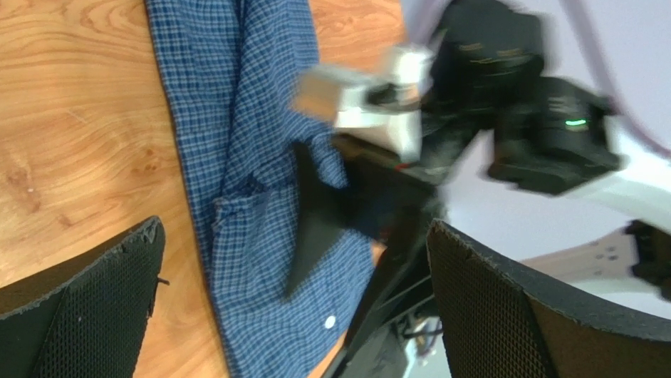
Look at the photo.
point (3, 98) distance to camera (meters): 0.229
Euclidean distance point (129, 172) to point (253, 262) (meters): 0.125
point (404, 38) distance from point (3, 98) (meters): 0.751
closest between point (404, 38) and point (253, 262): point (253, 262)
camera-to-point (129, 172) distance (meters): 0.299
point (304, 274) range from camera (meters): 0.350
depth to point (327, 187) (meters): 0.329
